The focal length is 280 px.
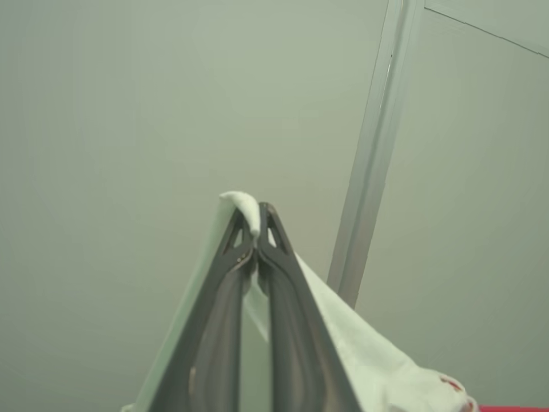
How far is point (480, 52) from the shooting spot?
1.750ft

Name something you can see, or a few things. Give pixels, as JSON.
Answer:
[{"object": "garment", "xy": [371, 354]}]

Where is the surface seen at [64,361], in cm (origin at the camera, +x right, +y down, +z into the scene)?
(-34.5, 26.0, 42.3)

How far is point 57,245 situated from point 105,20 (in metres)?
0.349

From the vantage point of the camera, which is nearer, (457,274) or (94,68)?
(94,68)

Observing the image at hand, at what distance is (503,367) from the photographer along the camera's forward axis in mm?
673

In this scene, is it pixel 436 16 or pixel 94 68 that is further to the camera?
pixel 436 16

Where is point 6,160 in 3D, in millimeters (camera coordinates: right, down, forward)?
(-395, -67, 360)

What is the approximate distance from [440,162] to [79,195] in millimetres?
640

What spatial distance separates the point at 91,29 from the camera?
0.369 metres

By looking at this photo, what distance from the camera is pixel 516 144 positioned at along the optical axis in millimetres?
601

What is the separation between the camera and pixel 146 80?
0.397 m

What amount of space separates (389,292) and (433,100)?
0.375 m

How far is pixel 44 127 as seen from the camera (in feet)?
1.206

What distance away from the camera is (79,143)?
15.09 inches

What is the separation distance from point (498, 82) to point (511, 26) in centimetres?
10.0

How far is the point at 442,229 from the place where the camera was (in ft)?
1.918

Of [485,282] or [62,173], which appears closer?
[62,173]
